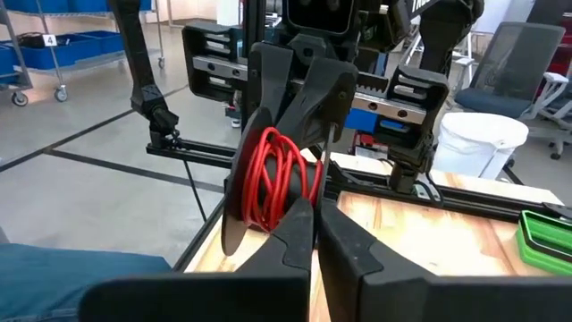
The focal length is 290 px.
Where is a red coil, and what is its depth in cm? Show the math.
Position in the image: (277, 147)
Edges: (269, 230), (293, 143)
Span in pixels = sqrt((293 - 269)^2 + (230 - 143)^2) = 90 px
True span: about 3.9 cm
Depth = focal length * true span / span in pixels = 290 * 3.9 / 90 = 12.6 cm
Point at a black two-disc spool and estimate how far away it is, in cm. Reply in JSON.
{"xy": [235, 227], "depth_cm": 11.4}
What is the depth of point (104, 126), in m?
2.52
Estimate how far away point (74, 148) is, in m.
2.17
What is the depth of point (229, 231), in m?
0.11
